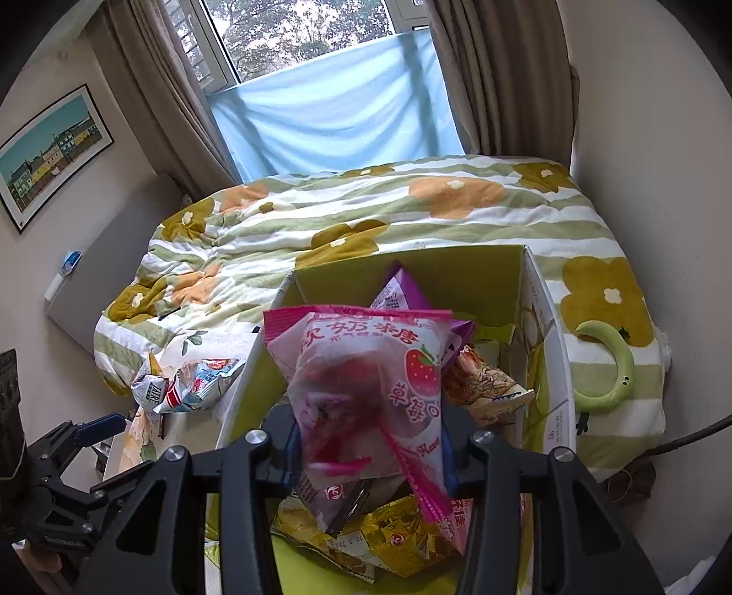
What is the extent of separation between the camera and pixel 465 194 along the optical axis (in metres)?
0.738

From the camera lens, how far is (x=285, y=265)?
0.807 m

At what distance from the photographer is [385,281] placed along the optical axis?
0.903 ft

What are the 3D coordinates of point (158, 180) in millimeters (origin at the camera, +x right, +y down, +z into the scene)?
(-1186, -753, 1141)

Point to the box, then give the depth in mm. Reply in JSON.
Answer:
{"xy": [549, 366], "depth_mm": 165}

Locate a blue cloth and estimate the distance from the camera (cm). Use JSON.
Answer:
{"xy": [334, 115], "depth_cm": 109.8}

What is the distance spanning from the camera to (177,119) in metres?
0.907

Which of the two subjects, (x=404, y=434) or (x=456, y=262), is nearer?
(x=404, y=434)

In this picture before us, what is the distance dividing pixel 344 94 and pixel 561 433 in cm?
141.2

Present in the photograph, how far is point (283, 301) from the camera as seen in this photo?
0.908ft

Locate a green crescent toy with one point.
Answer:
[624,361]

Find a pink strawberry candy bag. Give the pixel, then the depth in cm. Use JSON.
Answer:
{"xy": [366, 375], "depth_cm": 8.3}

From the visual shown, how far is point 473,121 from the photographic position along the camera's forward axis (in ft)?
2.932

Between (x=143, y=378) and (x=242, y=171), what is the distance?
1436 mm

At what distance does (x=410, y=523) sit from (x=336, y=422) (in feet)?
0.389

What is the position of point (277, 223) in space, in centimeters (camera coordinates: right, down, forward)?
(-31.2, -31.2, 91.1)

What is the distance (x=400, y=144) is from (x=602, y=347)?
122.4cm

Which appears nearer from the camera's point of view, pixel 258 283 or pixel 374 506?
pixel 374 506

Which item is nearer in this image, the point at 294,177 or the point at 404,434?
the point at 404,434

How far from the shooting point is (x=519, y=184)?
0.743 metres

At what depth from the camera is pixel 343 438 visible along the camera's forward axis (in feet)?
0.272
